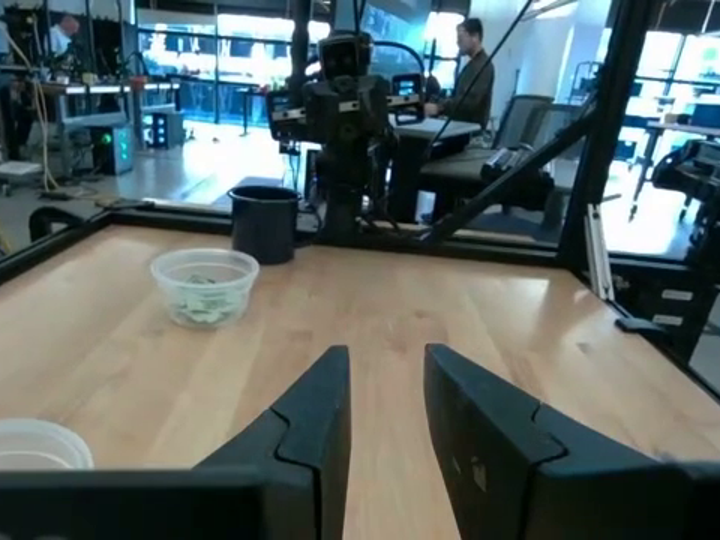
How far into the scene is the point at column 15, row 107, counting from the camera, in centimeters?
Roughly 365.6 cm from the viewpoint.
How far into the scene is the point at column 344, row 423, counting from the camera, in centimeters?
Roughly 8.2 cm from the viewpoint.
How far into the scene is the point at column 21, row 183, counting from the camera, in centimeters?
Roughly 348.9 cm from the viewpoint.
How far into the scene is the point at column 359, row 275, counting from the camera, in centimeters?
Roughly 63.9 cm from the viewpoint.
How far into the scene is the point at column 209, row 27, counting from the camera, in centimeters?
Roughly 419.7 cm from the viewpoint.
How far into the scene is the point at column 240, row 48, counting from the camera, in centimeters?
Roughly 425.6 cm from the viewpoint.
